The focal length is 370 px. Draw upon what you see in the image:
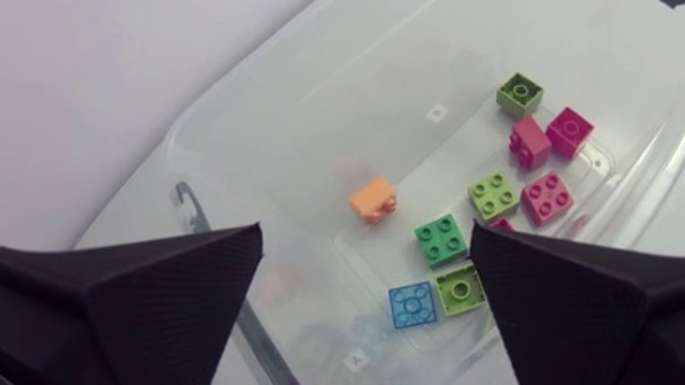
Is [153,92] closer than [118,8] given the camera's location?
No

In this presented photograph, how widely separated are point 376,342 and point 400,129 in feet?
0.557

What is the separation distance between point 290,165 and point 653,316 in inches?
8.58

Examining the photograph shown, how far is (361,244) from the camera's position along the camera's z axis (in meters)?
0.311

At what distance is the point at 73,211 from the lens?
0.435 meters

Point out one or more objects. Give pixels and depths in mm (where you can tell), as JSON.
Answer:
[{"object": "orange brick", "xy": [373, 198], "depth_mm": 282}, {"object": "clear container", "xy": [639, 53]}]

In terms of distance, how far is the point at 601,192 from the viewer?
0.247 metres

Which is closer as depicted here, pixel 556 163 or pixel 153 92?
pixel 556 163

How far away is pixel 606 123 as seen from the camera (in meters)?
0.260

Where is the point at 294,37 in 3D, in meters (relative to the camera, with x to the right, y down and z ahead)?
(-0.027, -0.082, 0.182)

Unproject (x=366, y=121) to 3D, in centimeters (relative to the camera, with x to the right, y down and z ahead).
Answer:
(1.7, -4.9, 24.8)

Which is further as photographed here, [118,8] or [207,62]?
[207,62]

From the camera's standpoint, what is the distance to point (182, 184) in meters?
0.172

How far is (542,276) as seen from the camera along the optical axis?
7.1 centimetres

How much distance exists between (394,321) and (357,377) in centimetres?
6.3

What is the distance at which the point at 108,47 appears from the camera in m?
0.336

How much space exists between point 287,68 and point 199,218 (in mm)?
93

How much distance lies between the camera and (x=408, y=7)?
202 mm
